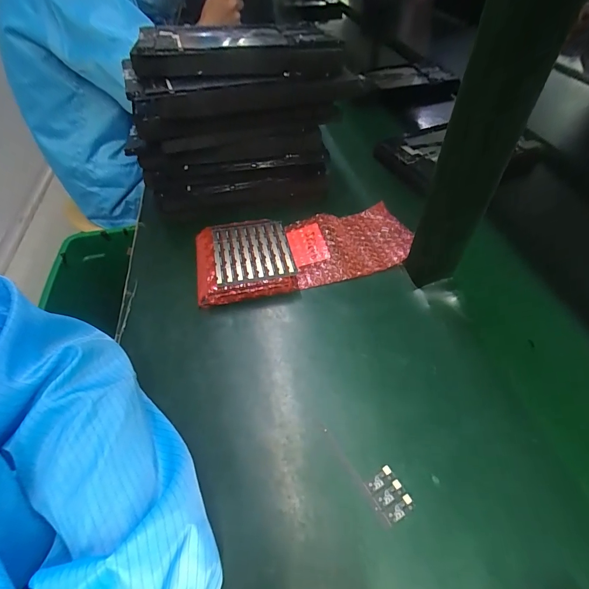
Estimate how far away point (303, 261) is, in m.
0.421
